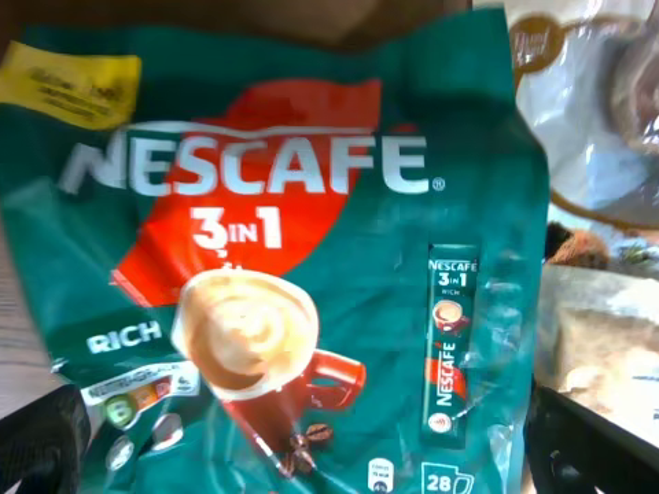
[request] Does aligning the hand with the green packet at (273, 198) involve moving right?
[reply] No
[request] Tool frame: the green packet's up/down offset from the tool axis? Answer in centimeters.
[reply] 2.4 centimeters up
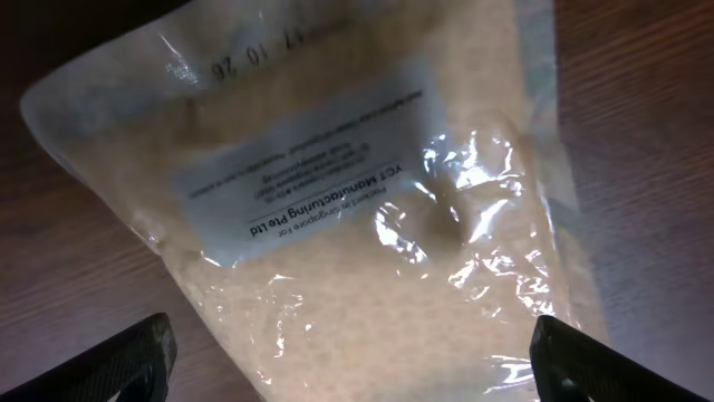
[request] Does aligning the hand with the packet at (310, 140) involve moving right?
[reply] No
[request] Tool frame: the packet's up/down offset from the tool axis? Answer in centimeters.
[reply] 4.5 centimeters up
